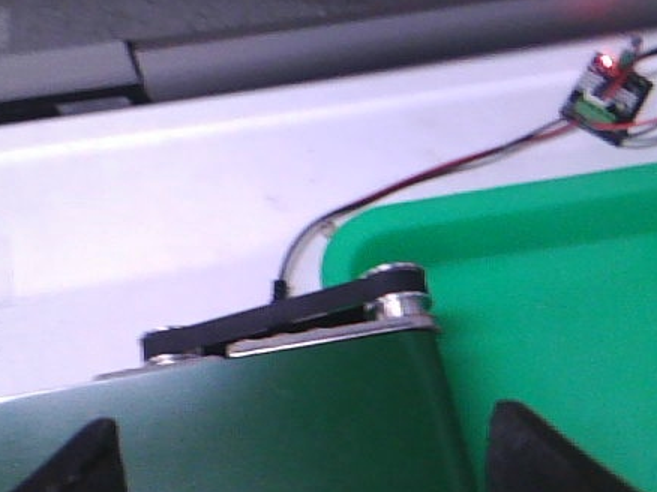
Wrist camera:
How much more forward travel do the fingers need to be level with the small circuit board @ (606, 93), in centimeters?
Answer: 30.3
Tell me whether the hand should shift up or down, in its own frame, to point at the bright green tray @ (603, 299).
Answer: down
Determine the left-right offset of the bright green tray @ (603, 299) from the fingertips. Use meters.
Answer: 0.143 right
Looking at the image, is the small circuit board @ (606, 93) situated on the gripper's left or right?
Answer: right
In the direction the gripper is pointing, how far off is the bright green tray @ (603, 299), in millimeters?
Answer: 221
